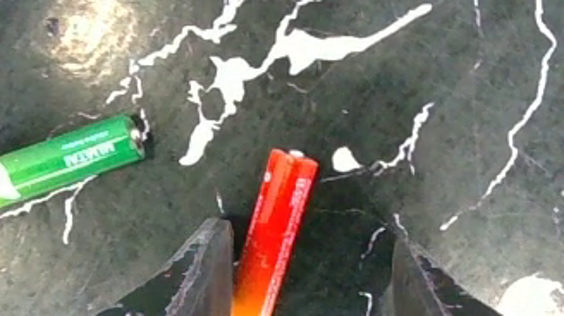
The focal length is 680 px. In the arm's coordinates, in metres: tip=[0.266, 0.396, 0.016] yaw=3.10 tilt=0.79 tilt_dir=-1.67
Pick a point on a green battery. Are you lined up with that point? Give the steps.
Green battery: pixel (61, 160)
Going straight down, the gripper lands at: (320, 257)
Error right in the image: about -0.054 m
Error up in the image: about 0.024 m
Image right, in the arm's axes = (cos(yaw), sin(yaw)) = (cos(3.10), sin(3.10)) = (-0.999, 0.042)
Image up, in the arm's axes = (-sin(yaw), cos(yaw)) = (-0.042, -0.999)
Move = error right * image right + error up * image up = -0.054 * (-0.999, 0.042) + 0.024 * (-0.042, -0.999) = (0.053, -0.026) m
Goal = tip + move = (0.266, 0.396) + (0.053, -0.026) = (0.319, 0.370) m
Distance to move = sqrt(0.053^2 + (-0.026)^2) = 0.059 m
Lined up (within 0.02 m)? 0.059 >= 0.02, so no
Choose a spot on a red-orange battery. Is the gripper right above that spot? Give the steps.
Red-orange battery: pixel (291, 172)
Going straight down, the gripper lands at: (320, 257)
Error right in the image: about -0.007 m
Error up in the image: about 0.021 m
Image right, in the arm's axes = (cos(yaw), sin(yaw)) = (cos(3.10), sin(3.10)) = (-0.999, 0.042)
Image up, in the arm's axes = (-sin(yaw), cos(yaw)) = (-0.042, -0.999)
Move = error right * image right + error up * image up = -0.007 * (-0.999, 0.042) + 0.021 * (-0.042, -0.999) = (0.006, -0.021) m
Goal = tip + move = (0.266, 0.396) + (0.006, -0.021) = (0.272, 0.375) m
Distance to move = sqrt(0.006^2 + (-0.021)^2) = 0.022 m
Lined up (within 0.02 m)? 0.022 >= 0.02, so no
